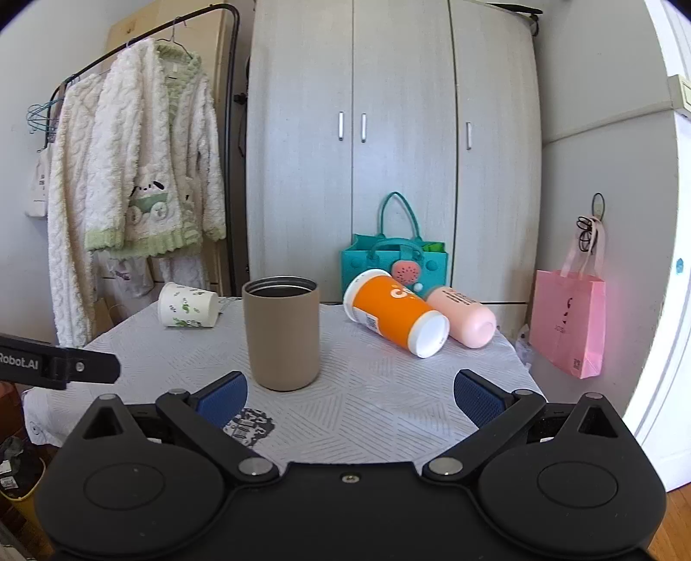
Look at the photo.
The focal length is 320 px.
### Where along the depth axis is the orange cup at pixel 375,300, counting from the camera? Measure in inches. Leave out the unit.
16.5

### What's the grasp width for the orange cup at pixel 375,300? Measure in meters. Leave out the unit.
0.069

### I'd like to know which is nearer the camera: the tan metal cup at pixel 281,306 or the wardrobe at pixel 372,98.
tan metal cup

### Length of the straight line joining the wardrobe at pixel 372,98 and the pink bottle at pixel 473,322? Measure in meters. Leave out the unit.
0.855

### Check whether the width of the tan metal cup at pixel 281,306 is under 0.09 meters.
Yes.

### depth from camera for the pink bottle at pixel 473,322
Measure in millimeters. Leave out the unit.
391

